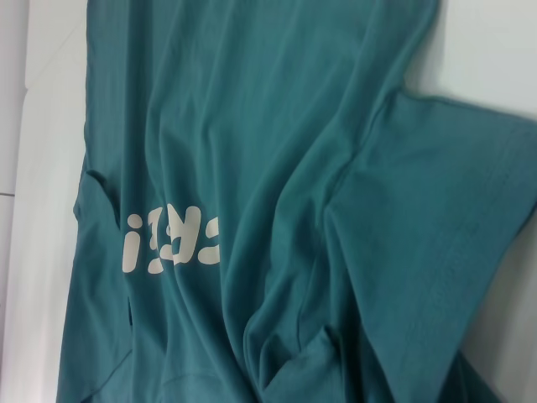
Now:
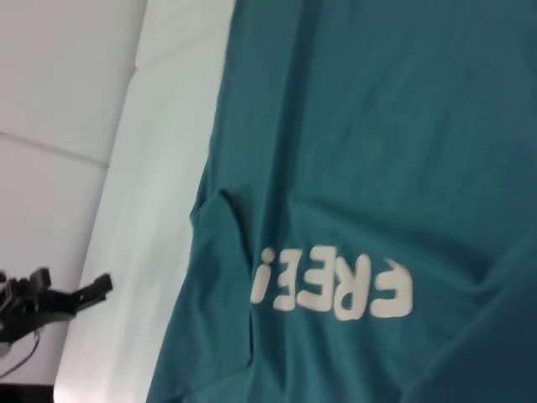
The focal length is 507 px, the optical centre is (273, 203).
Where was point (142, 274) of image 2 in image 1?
[51, 289]
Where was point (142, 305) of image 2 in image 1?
[54, 319]
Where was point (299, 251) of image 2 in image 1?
[160, 208]
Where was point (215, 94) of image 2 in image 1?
[85, 84]
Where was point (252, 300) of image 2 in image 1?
[123, 271]
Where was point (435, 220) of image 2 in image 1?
[259, 124]
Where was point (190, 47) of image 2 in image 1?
[62, 48]
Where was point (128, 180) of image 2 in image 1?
[32, 199]
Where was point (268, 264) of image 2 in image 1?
[137, 230]
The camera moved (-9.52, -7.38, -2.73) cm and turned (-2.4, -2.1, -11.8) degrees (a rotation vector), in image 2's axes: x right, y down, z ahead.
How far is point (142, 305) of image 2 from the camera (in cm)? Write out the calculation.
Same point in image 1: (54, 319)
Lens distortion: small
Corrected for the turn = (54, 319) rotated by (2.4, 2.1, 11.8) degrees = (61, 251)
Parallax in x = 61 − 142 = -81 px
Pixels from centre = 61 − 273 = -212 px
Depth = (focal length × move right − pixels from centre × move ahead) ÷ parallax = (507 × (-9.52) − (-212) × (-2.73)) ÷ (-81) = (-4826.64 − 578.76) ÷ (-81) = -5405.4 ÷ (-81) = 66.7 cm
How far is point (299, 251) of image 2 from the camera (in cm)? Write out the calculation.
Same point in image 1: (160, 208)
Lens distortion: small
Corrected for the turn = (160, 208) rotated by (2.4, 2.1, 11.8) degrees = (183, 166)
Parallax in x = 183 − 299 = -116 px
Pixels from centre = 183 − 273 = -90 px
Depth = (focal length × move right − pixels from centre × move ahead) ÷ parallax = (507 × (-9.52) − (-90) × (-2.73)) ÷ (-116) = (-4826.64 − 245.7) ÷ (-116) = -5072.34 ÷ (-116) = 43.7 cm
